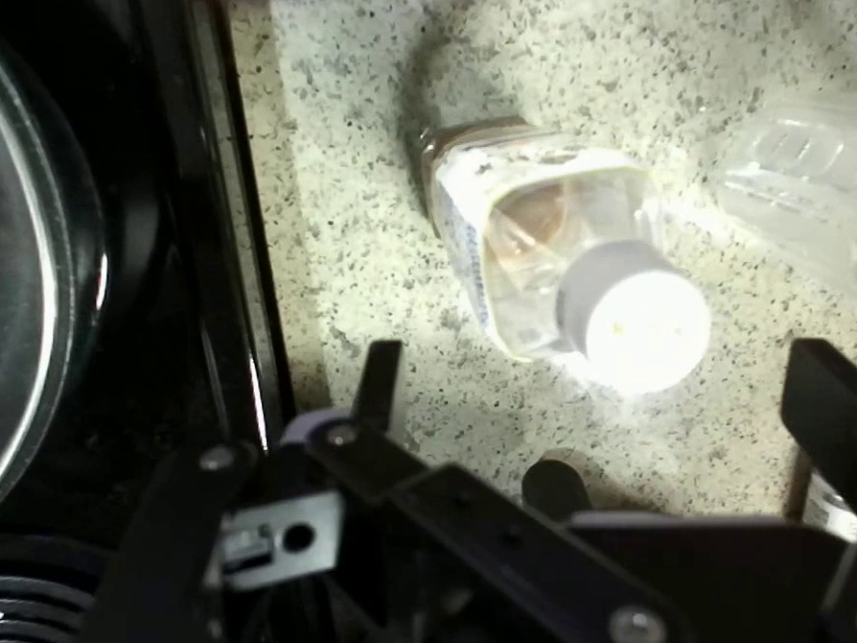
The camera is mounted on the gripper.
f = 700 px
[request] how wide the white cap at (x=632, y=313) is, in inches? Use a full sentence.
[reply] From the image, the width of the white cap at (x=632, y=313) is estimated at 1.4 inches.
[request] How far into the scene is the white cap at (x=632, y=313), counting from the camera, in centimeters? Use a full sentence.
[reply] In this image, the depth of the white cap at (x=632, y=313) is roughly 15.5 centimeters.
